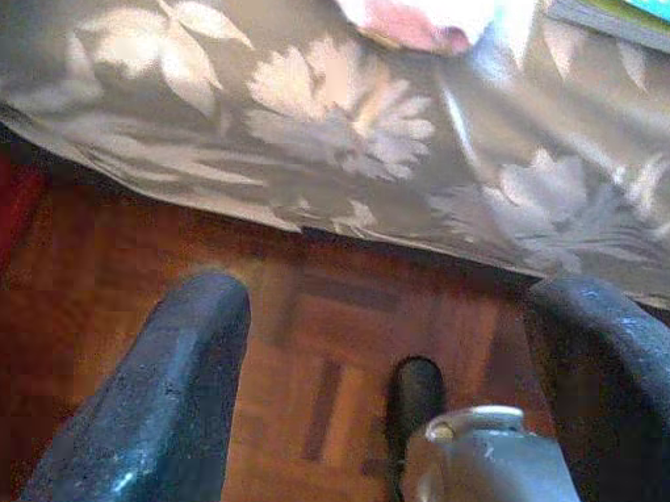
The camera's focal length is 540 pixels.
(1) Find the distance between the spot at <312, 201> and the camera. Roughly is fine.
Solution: Around 16 in.
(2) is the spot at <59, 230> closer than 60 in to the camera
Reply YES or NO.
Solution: YES
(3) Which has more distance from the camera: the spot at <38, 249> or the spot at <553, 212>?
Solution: The spot at <38, 249> sits farther back.
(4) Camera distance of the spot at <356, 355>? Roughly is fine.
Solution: The camera is 25 in from the spot at <356, 355>.
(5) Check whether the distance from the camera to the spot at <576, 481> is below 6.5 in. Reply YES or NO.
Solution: YES
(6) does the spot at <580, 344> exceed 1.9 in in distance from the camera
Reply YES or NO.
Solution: YES
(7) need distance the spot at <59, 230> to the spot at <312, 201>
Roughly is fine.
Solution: Around 15 in, point to point.
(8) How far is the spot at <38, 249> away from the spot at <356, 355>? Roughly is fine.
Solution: Just about 16 in.
